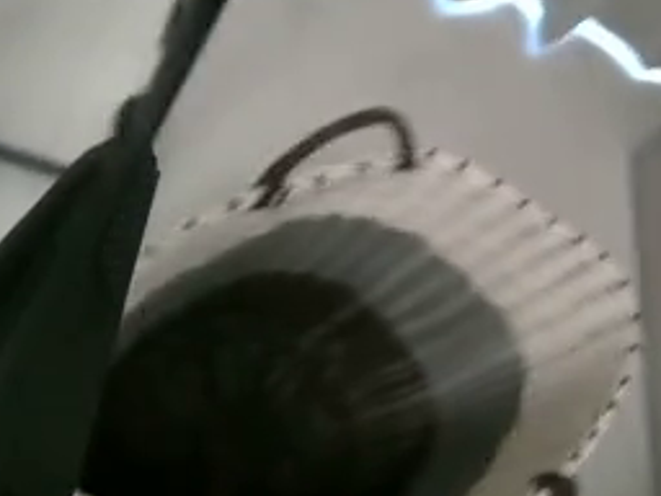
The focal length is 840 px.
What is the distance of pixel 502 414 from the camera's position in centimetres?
85.9

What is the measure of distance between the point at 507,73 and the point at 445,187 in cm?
73.6

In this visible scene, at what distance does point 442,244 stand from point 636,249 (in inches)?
27.17

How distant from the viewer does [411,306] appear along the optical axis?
0.935 meters

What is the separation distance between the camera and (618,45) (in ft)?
5.028

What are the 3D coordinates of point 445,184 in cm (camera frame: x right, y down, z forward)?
(10.4, -5.7, 74.1)

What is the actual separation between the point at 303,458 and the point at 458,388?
0.224 meters

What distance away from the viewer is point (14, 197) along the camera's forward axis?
40.05 inches

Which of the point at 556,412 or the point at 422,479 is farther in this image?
the point at 422,479

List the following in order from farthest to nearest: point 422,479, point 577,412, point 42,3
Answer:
point 42,3 → point 422,479 → point 577,412

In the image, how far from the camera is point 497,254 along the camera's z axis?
2.679 ft

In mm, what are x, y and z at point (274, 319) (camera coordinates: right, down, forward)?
(-65, 85, 1048)

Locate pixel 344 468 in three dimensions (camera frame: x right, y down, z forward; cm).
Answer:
(2.1, 26.5, 104.1)

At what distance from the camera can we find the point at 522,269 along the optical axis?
2.682ft

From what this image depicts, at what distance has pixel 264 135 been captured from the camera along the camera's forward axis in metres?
1.181

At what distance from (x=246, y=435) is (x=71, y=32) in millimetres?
565

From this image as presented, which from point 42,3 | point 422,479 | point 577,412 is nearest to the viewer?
point 577,412

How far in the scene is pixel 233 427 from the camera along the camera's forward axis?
103.0 centimetres

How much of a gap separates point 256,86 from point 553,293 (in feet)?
1.872

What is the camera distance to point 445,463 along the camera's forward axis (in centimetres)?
89.4

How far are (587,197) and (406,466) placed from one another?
25.48 inches

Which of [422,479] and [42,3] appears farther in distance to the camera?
[42,3]
